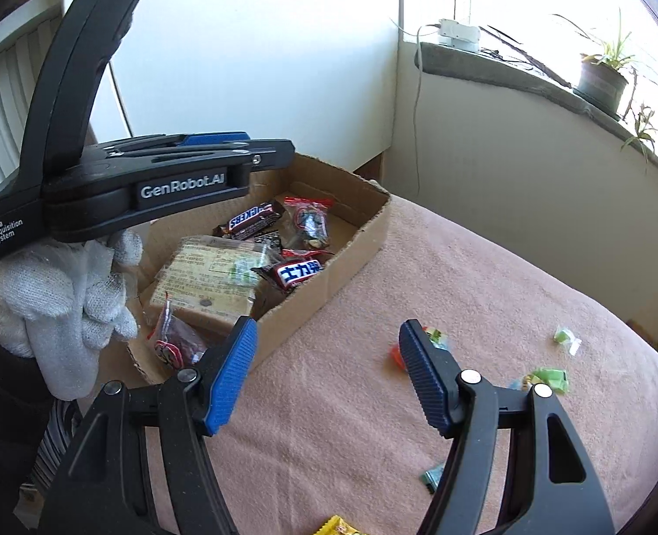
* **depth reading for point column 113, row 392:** 5.5 centimeters
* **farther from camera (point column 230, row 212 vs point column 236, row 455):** Point column 230, row 212
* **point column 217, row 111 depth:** 28.4 centimeters
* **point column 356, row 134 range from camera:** 55.5 centimeters
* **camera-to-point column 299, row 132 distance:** 42.2 centimeters
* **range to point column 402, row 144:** 66.4 centimeters
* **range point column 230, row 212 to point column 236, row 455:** 25.4 centimeters
